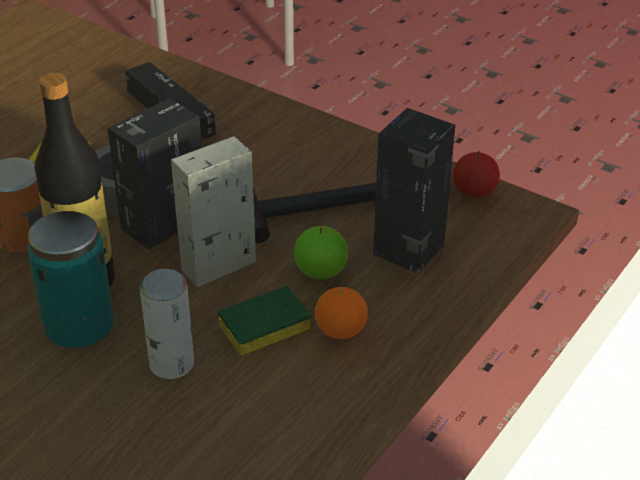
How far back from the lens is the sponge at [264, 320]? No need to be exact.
It's about 142 centimeters away.
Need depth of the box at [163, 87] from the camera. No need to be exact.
Its depth is about 180 centimeters.
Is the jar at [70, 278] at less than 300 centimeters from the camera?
Yes
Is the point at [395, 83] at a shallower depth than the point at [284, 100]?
No
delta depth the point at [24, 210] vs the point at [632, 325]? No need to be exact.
64 centimeters behind.
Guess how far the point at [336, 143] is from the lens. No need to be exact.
I'd say 176 centimeters.
